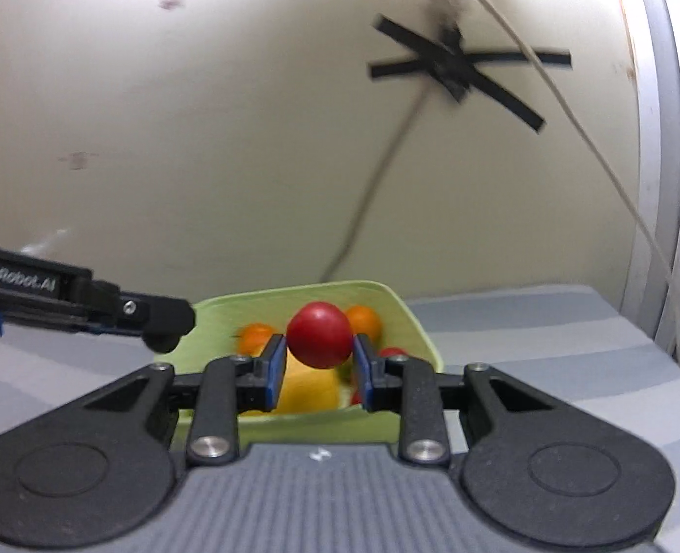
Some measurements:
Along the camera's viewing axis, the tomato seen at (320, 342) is 128 mm out.
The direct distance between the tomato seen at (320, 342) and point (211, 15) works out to 381 mm.
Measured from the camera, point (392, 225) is 379 mm away.
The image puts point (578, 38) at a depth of 269 mm.
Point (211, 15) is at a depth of 301 mm.
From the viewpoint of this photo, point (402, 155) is 349 mm away.
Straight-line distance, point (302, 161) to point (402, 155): 104 mm.
